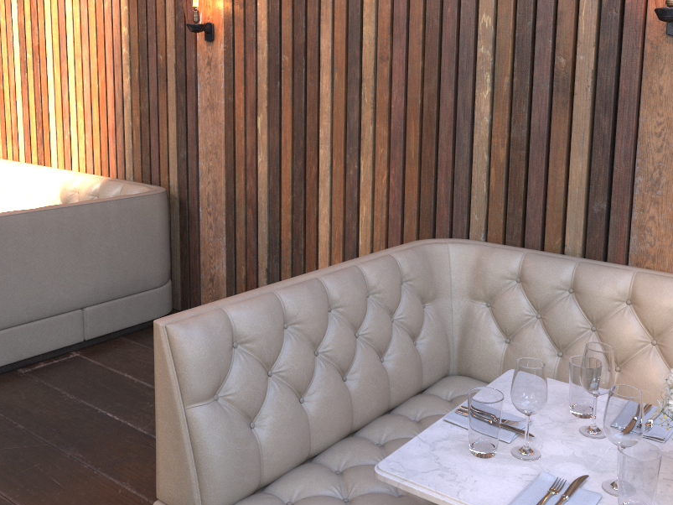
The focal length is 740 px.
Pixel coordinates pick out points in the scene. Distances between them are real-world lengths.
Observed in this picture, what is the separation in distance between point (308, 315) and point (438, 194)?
4.05ft

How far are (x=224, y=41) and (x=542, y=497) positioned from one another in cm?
344

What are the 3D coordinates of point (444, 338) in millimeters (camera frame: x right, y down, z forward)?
(478, 377, 3305)

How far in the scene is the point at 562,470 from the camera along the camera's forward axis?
1.86 metres

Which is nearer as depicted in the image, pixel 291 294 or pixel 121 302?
pixel 291 294

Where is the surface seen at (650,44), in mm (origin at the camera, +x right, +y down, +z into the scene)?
(1268, -833, 2881)

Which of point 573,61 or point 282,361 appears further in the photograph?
point 573,61

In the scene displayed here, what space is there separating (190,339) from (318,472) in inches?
25.2

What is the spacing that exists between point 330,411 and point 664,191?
1.60 metres

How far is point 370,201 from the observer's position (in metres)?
3.92

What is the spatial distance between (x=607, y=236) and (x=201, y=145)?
8.59ft

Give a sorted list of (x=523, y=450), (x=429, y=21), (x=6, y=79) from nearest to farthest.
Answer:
(x=523, y=450) → (x=429, y=21) → (x=6, y=79)

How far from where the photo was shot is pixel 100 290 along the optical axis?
4.45 meters

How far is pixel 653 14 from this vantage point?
285 cm

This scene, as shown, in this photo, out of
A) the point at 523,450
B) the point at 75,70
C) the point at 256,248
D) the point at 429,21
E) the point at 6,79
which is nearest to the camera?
the point at 523,450

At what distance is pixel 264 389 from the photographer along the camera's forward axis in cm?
250

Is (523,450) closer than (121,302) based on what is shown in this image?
Yes

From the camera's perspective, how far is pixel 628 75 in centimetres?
295

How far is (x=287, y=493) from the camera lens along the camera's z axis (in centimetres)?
248

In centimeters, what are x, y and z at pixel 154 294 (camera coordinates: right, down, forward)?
(-114, 26, 476)

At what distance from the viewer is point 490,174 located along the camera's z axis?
3.43 metres

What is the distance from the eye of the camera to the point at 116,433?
3.47m

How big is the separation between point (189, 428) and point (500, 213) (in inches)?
70.5
